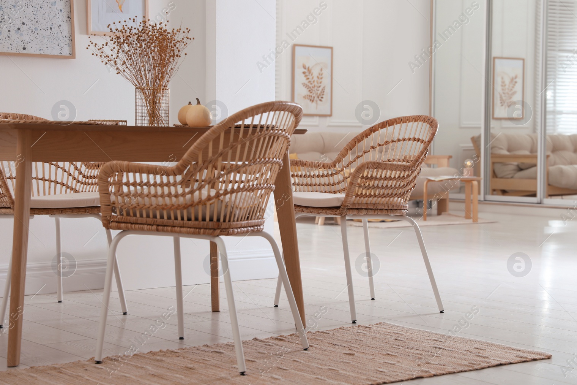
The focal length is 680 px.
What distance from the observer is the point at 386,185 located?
8.09 ft

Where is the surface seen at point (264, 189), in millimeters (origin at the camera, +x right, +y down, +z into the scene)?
(-67, -7, 1875)

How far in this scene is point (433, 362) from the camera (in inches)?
73.5

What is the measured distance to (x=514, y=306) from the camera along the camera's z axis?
2683 millimetres

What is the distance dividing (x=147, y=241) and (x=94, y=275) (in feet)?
0.91

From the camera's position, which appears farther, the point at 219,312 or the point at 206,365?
the point at 219,312

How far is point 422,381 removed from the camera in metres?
1.72

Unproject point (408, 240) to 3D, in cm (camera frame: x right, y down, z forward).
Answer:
(87, 35, 497)

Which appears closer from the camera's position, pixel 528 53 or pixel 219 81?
pixel 219 81

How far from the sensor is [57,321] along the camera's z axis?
244cm

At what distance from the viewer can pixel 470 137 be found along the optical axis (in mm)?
7963

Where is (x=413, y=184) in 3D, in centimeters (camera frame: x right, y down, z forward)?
(47, -3, 258)

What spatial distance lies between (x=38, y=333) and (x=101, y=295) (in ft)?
2.32

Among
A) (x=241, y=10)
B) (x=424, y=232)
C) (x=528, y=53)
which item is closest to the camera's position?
(x=241, y=10)

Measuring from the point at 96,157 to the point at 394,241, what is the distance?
10.6ft

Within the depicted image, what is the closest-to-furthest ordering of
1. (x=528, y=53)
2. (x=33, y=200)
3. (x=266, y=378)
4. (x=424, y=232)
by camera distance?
(x=266, y=378) < (x=33, y=200) < (x=424, y=232) < (x=528, y=53)

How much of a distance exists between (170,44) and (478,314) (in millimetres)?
1500

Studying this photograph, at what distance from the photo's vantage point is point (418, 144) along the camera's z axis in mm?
6995

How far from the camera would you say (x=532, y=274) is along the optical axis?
3484 mm

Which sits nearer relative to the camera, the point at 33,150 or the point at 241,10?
the point at 33,150

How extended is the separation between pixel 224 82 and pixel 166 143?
4.16ft

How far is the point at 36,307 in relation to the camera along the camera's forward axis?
269 cm

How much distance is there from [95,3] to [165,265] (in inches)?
48.4
